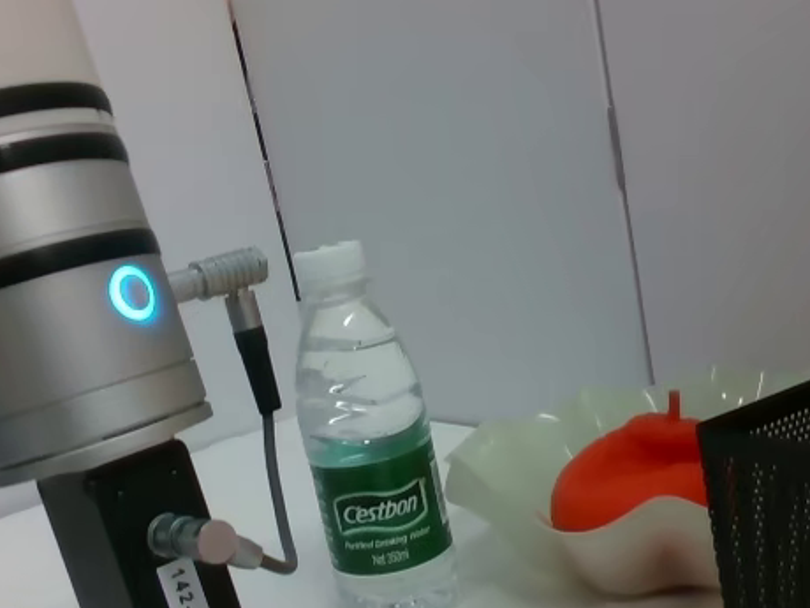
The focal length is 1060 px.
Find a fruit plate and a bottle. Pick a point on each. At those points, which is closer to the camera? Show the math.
Fruit plate: pixel (506, 469), depth ≈ 57.3 cm
Bottle: pixel (361, 407), depth ≈ 47.8 cm
Depths: 47.8 < 57.3
Closer to the camera: bottle
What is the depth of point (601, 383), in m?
0.700
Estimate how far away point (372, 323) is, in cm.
48.8
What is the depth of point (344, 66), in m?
0.817
